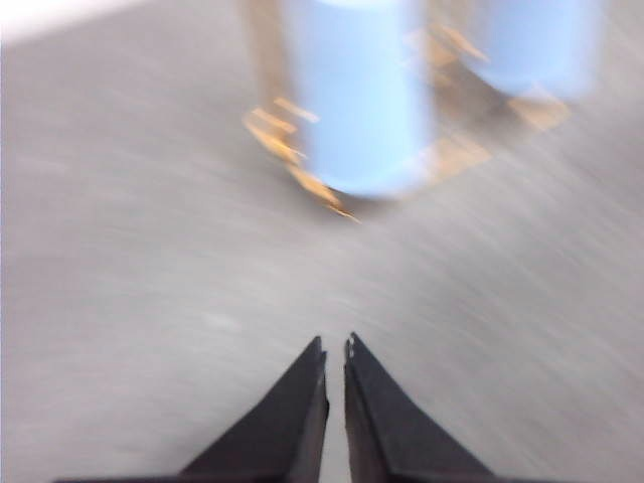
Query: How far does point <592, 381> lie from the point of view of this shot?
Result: 255 millimeters.
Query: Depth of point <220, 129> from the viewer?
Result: 416 millimeters.
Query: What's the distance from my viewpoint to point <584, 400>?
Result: 249 millimeters.
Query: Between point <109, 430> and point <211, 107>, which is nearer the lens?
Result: Point <109, 430>.
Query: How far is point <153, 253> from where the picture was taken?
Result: 331 millimeters.
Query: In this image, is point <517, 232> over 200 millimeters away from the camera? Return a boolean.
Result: True
